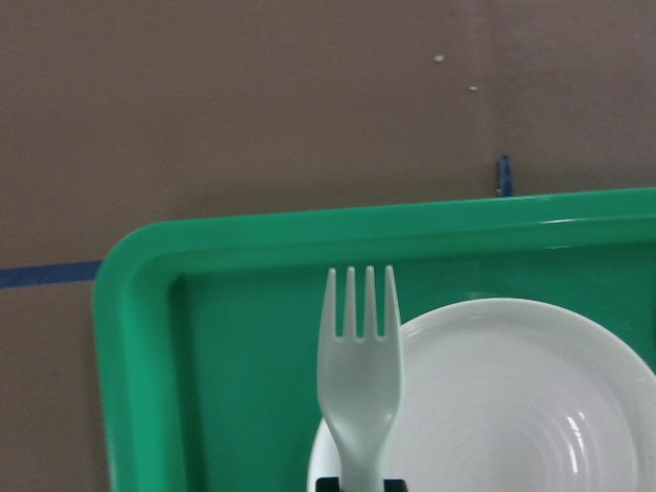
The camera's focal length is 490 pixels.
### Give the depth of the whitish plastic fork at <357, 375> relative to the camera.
Maybe 5.9 inches.

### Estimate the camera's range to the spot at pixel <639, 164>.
That's 10.5 inches.

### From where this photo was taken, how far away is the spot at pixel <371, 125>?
Roughly 10.3 inches.

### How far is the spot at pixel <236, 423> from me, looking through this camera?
Roughly 9.9 inches.

